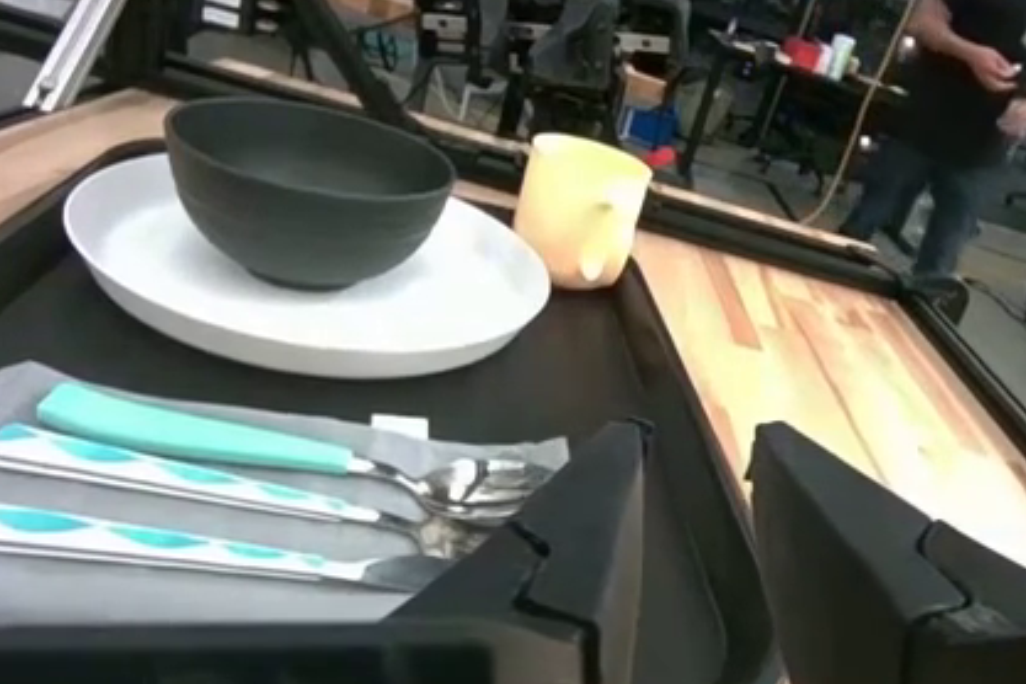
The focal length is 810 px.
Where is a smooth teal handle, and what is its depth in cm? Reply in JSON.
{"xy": [109, 419], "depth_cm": 29.6}
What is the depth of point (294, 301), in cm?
42.9
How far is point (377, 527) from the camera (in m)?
0.301
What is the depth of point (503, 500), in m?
0.327
